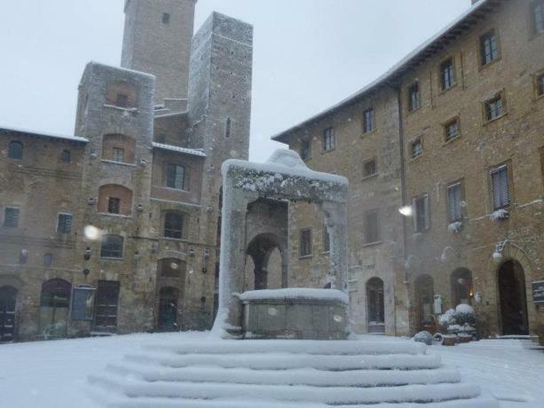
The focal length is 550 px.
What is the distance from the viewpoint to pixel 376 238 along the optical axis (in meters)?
24.5

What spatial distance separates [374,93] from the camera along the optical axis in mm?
25554

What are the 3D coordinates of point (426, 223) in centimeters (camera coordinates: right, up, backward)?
(623, -77, -2200)

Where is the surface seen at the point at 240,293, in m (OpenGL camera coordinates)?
(-0.68, -1.95, -11.97)

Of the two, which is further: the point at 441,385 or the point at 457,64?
the point at 457,64

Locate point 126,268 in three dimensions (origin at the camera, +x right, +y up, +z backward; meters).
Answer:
(-7.67, -3.39, -29.00)

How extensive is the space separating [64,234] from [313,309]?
20.2 metres

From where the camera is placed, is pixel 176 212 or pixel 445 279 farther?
pixel 176 212

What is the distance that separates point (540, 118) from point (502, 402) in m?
11.3

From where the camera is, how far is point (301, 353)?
29.6ft

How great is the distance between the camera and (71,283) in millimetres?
27580

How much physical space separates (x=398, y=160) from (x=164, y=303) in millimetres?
15106

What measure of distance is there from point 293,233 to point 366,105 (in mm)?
7878

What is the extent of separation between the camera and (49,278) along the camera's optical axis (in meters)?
27.0

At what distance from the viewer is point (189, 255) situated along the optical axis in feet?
101

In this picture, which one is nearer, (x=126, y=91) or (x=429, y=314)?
(x=429, y=314)

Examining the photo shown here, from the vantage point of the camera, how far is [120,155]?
30085 millimetres

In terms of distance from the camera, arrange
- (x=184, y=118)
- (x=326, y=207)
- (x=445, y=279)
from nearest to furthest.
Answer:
(x=326, y=207), (x=445, y=279), (x=184, y=118)

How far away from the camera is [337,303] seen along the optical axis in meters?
11.3

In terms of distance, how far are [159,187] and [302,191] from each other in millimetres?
19164

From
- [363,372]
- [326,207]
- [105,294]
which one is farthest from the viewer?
[105,294]

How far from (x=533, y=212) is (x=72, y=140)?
22.1 metres

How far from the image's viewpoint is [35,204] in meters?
27.4
